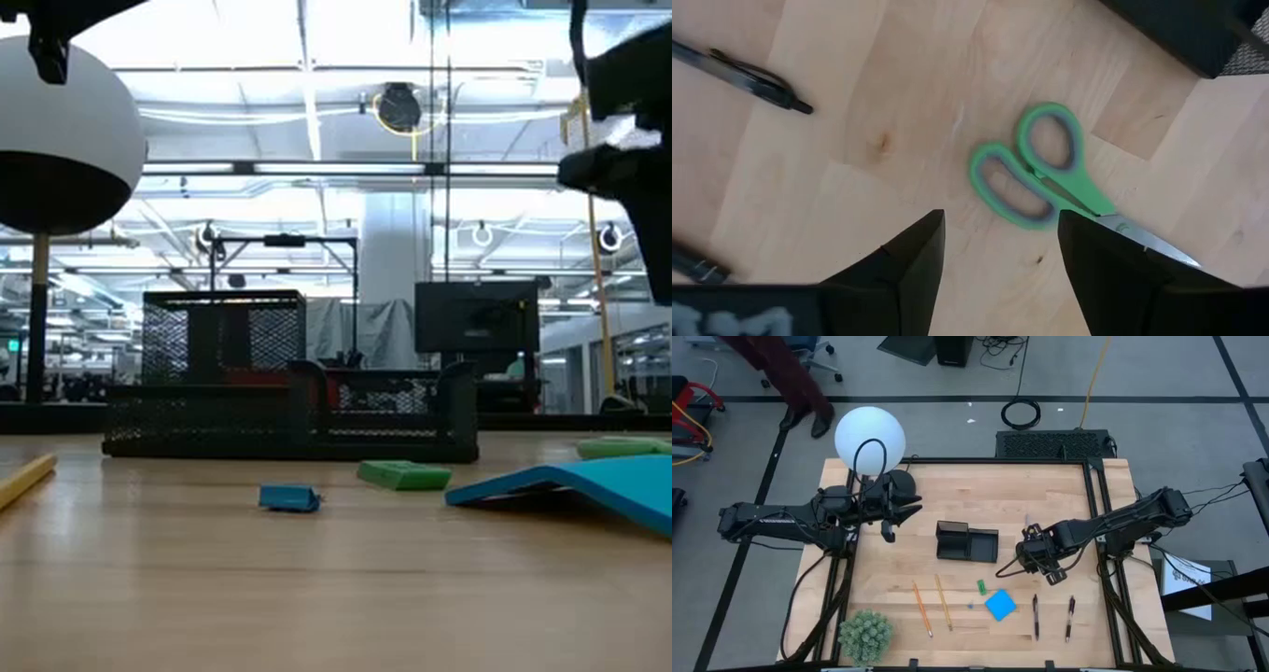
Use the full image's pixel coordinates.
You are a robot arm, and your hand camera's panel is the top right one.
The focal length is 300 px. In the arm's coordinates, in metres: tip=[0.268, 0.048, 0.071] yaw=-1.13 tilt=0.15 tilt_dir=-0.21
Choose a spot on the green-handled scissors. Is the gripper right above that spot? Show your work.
Green-handled scissors: pixel (1031, 177)
Where the gripper would land: (976, 171)
Gap right in the image ≈ 0.033 m
Gap up in the image ≈ -0.003 m
Image right, in the arm's axes = (cos(yaw), sin(yaw)) = (cos(-1.13), sin(-1.13)) = (0.427, -0.904)
Image up, in the arm's axes = (-sin(yaw), cos(yaw)) = (0.904, 0.427)
Move = gap right × image right + gap up × image up = 0.033 × (0.427, -0.904) + (-0.003) × (0.904, 0.427) = (0.011, -0.031) m
New position = tip + move = (0.268, 0.048) + (0.011, -0.031) = (0.279, 0.017) m
Length of the move = √(0.011² + (-0.031)²) = 0.033 m
Lined up (within 0.02 m)? 0.033 ≥ 0.02, so no
